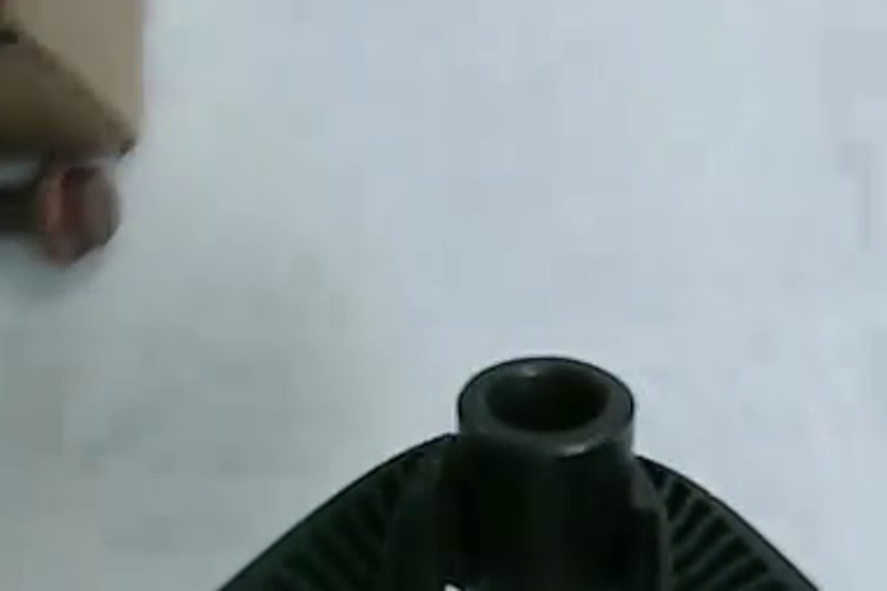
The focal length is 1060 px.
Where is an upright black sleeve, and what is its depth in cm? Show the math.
Pixel: (549, 552)
Opposite edges: (454, 537), (660, 522)
Span in the image = √((660 − 454)² + (537 − 522)²) = 207 px
Real span ≈ 2.6 cm
Depth = focal length × real span ÷ span in the image = 1060 × 2.6 ÷ 207 = 13.3 cm
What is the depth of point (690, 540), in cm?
11.6
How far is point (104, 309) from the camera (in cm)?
21.9
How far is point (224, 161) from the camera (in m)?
0.224
